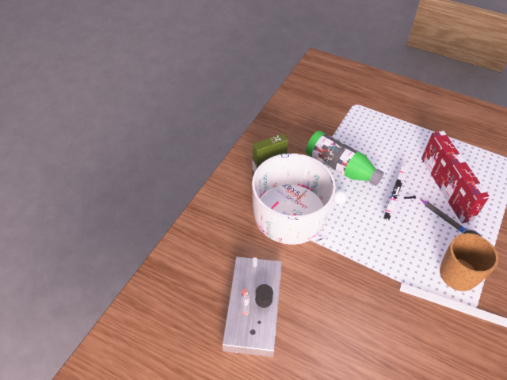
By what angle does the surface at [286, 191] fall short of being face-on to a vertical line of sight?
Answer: 0°
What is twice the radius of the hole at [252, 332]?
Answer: 0.8 cm
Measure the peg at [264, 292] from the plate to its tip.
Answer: 2.5 cm
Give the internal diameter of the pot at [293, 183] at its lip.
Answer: 13.0 cm
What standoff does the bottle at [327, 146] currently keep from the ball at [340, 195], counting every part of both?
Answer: 3.5 cm
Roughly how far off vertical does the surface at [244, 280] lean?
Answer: 90°
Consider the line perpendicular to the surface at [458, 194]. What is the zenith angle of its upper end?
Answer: 90°
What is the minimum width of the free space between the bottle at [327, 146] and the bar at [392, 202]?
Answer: 2.6 cm
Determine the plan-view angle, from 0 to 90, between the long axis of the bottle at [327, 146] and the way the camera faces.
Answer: 51°
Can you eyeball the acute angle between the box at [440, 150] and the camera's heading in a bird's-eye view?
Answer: 14°
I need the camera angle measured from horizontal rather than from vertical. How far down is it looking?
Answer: 51°
